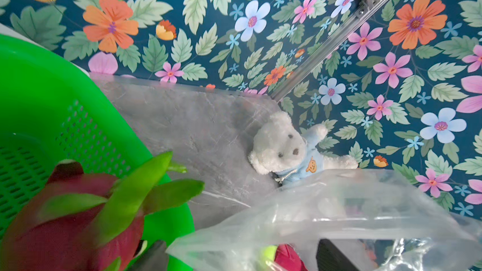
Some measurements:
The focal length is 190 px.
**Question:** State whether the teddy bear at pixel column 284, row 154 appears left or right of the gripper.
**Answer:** right

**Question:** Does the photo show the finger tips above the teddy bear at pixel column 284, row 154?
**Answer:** nope

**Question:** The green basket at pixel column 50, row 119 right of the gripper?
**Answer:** nope

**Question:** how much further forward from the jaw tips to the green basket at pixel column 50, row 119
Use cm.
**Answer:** ~13.3 centimetres

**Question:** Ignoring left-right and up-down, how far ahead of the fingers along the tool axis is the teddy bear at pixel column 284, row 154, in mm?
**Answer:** ~306 millimetres

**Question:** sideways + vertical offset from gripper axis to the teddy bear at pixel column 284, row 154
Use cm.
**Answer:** right 8.6 centimetres; down 13.1 centimetres

